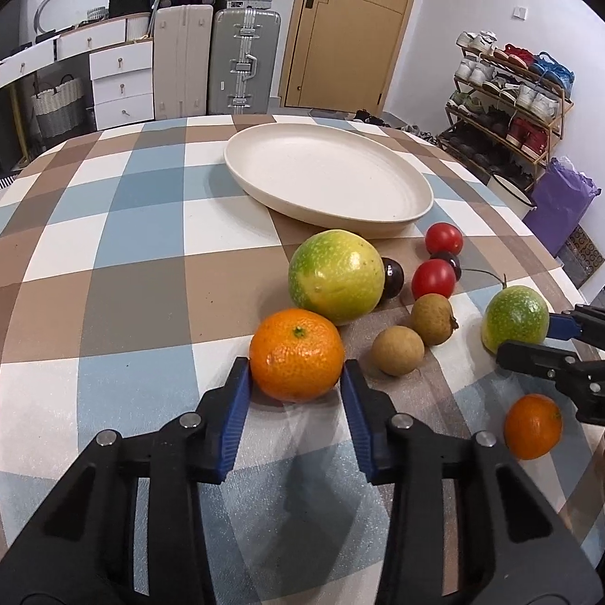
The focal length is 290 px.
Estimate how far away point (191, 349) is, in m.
0.17
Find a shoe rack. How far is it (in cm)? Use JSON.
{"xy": [509, 107], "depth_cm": 122.4}
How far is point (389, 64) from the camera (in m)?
2.14
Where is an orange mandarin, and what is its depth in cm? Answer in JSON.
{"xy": [297, 354], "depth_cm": 12.8}
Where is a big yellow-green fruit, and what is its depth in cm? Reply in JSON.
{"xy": [336, 277], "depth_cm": 15.4}
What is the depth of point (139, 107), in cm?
142.7
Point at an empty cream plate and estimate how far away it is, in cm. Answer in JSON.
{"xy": [327, 177], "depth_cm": 33.3}
